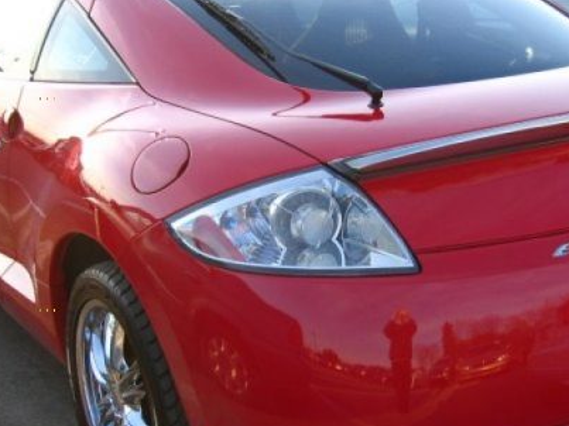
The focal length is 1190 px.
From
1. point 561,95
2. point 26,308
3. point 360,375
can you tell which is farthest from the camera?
point 26,308

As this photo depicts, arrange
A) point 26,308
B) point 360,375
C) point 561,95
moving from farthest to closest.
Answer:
point 26,308, point 561,95, point 360,375

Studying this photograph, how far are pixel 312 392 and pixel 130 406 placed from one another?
0.86 metres

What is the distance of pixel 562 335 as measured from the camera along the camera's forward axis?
265 cm

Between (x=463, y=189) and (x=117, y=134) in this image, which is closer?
(x=463, y=189)

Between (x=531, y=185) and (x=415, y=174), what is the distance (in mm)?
273

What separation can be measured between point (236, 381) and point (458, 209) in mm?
636

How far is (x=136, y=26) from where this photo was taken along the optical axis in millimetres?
3579

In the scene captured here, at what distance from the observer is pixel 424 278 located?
2606 millimetres

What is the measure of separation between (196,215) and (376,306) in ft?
1.69

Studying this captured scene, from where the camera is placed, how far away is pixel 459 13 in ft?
12.5

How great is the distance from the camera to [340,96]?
125 inches

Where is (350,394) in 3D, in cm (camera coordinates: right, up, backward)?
(14, -40, -259)

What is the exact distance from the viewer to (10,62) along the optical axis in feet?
13.7

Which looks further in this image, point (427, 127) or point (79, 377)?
point (79, 377)

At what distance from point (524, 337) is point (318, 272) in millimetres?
478

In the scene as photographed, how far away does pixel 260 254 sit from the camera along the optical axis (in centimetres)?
271

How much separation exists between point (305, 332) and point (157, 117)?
2.98 ft

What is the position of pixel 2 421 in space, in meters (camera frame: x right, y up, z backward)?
(-0.95, -0.70, -4.04)

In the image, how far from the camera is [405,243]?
8.67 feet

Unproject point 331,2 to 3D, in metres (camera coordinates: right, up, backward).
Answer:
(0.15, 0.65, -3.72)

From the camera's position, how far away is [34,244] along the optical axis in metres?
3.67
